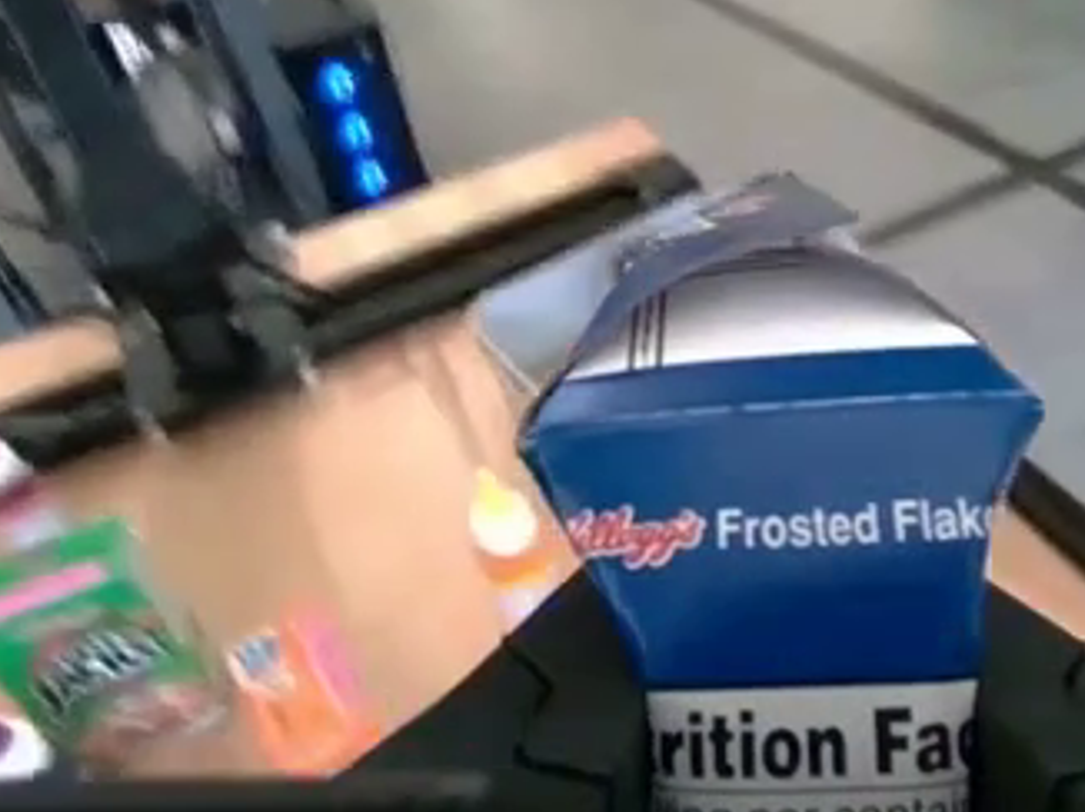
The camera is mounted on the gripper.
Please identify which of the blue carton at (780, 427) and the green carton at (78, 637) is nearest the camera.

The blue carton.

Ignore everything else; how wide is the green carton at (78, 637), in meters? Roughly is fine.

About 0.08 meters.

